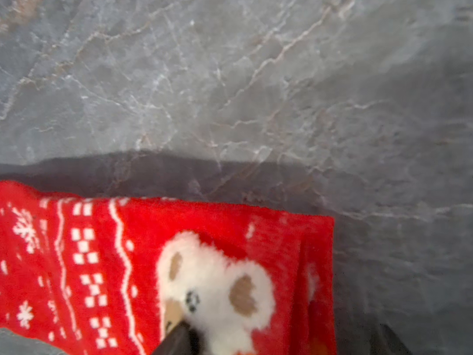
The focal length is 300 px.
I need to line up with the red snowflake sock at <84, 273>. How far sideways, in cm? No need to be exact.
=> Left: 8 centimetres.
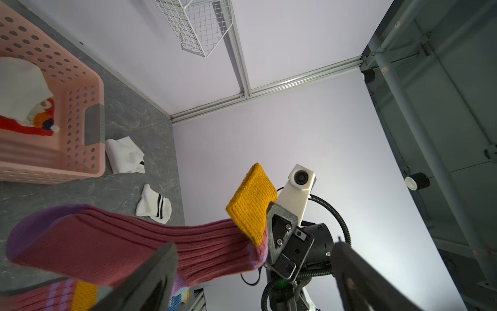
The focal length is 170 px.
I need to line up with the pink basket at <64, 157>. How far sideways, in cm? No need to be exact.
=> Left: 35 centimetres.
